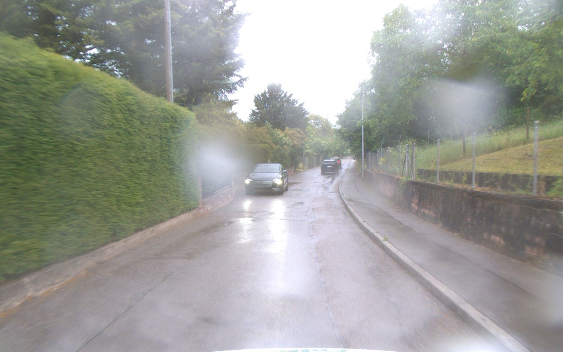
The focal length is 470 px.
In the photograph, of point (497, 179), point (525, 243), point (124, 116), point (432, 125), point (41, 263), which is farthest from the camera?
point (432, 125)

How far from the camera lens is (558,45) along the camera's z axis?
10.7m

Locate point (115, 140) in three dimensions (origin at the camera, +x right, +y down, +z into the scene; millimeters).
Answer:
(-2757, -502, 7667)

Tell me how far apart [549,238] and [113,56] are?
16.3 meters

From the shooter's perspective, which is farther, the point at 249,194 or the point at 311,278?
the point at 249,194

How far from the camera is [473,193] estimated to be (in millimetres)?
9417

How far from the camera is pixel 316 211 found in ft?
53.1

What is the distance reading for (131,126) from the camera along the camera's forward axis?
835cm

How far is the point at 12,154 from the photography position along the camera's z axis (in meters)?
5.06

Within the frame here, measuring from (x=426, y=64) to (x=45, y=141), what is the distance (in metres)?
24.6

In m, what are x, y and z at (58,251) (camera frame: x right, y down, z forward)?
(-2.96, 0.98, 6.17)

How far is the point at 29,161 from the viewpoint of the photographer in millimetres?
5318

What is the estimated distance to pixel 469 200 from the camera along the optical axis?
9638mm

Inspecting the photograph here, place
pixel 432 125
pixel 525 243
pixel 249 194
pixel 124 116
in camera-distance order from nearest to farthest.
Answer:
1. pixel 525 243
2. pixel 124 116
3. pixel 249 194
4. pixel 432 125

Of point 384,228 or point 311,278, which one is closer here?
point 311,278

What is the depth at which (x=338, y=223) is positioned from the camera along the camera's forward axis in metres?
13.3

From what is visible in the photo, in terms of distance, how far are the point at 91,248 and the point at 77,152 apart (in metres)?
1.49

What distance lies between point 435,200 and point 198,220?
249 inches

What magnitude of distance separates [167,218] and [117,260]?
3406 mm

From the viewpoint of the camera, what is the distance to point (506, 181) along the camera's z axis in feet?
30.0

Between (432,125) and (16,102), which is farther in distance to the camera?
(432,125)

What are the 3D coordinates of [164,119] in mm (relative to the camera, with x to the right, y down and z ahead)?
(-2667, -1112, 10340)

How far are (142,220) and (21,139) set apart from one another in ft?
14.0
